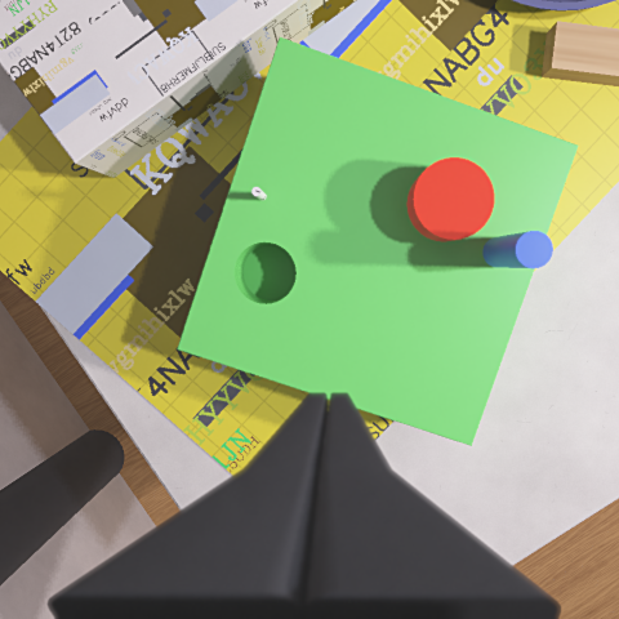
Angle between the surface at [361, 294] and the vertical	90°
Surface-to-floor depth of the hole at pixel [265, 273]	3 cm
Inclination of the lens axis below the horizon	85°
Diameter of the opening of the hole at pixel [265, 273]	3 cm
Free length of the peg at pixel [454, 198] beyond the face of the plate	3 cm
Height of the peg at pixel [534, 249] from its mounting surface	6 cm
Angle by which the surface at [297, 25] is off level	90°
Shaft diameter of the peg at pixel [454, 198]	4 cm
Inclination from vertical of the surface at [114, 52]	90°
